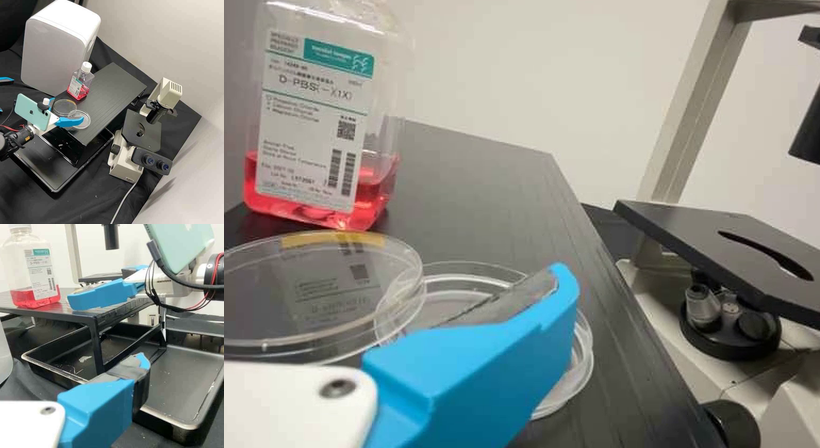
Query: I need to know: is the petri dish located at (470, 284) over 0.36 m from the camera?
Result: No
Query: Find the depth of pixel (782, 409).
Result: About 0.313 m
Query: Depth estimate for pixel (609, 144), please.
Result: About 1.107 m
